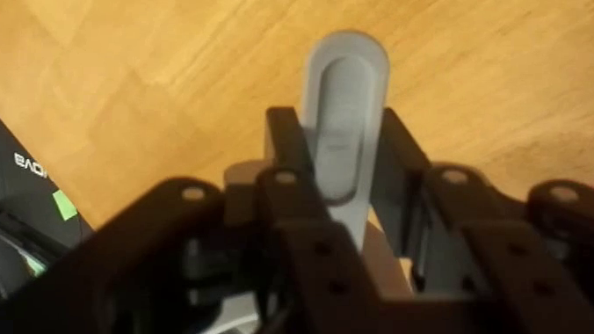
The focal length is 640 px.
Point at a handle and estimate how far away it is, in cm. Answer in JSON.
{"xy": [347, 126], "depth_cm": 15.6}
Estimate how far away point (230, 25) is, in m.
0.406
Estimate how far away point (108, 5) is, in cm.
47.9
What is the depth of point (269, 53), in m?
0.397
